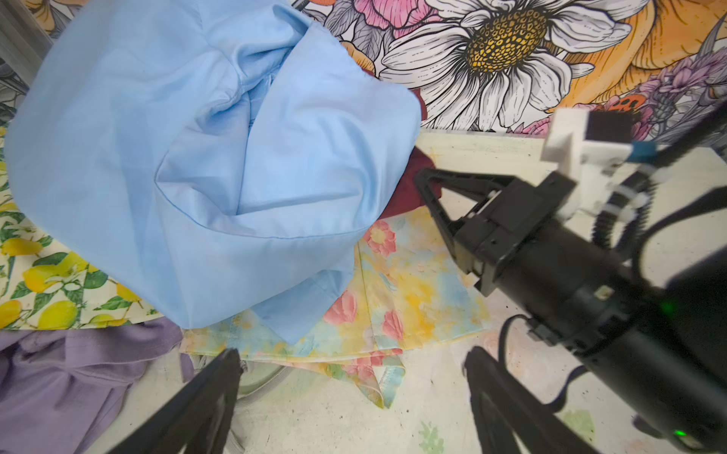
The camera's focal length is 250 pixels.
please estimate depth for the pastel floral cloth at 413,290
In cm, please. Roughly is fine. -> 29 cm
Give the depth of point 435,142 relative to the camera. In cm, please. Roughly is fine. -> 43 cm
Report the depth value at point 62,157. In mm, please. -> 188 mm
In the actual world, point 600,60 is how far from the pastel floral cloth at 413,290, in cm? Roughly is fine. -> 44 cm
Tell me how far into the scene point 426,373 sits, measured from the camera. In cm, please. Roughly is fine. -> 26 cm
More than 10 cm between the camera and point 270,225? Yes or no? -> Yes
